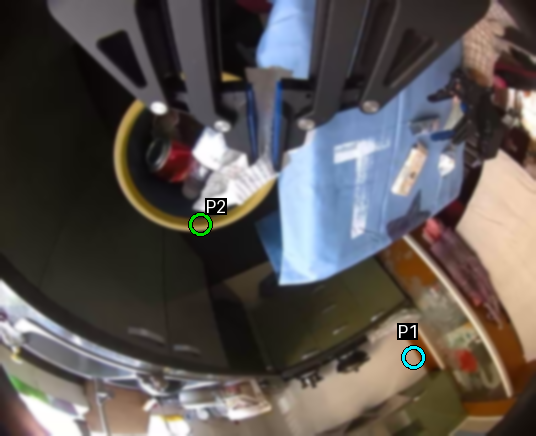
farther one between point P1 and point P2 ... point P1
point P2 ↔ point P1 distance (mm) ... 2406
